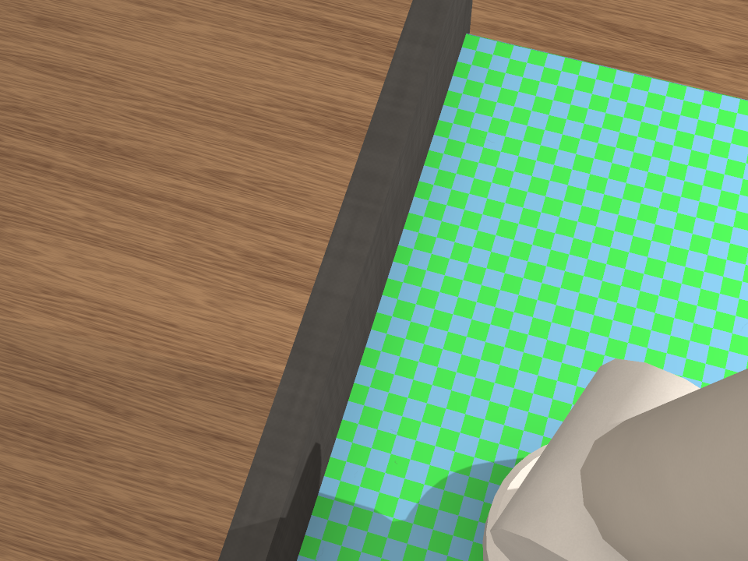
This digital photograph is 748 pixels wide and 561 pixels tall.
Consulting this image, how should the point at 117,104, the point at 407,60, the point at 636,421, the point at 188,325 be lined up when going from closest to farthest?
the point at 636,421
the point at 407,60
the point at 188,325
the point at 117,104

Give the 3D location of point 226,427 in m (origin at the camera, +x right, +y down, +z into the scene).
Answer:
(-0.204, 0.203, 1.586)

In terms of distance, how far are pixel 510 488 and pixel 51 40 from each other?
147.5cm

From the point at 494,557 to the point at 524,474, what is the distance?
0.04 m

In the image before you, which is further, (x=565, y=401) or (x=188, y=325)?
(x=188, y=325)

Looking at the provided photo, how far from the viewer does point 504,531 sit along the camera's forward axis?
0.47 metres

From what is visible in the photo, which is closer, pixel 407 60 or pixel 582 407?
pixel 582 407

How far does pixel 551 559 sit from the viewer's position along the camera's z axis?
454 mm

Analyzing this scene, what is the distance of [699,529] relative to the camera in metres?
0.36

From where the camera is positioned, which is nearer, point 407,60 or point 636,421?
point 636,421

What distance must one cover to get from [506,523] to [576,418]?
54 millimetres

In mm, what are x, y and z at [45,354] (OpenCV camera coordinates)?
(-467, 106, 1633)

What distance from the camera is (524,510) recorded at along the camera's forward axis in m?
0.46

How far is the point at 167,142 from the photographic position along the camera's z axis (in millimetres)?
1763

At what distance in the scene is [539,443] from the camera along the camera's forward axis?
0.62 m

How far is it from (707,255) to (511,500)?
0.822 ft

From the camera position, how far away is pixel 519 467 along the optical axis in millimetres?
586

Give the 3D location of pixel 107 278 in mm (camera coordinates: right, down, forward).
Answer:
(-390, -3, 1677)

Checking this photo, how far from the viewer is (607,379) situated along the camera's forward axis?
1.590ft

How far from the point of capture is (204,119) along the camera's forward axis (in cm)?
177.8

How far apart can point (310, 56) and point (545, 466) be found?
1424 millimetres

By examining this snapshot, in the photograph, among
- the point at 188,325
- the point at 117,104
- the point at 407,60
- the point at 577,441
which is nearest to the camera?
the point at 577,441

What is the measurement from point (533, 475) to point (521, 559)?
38 millimetres
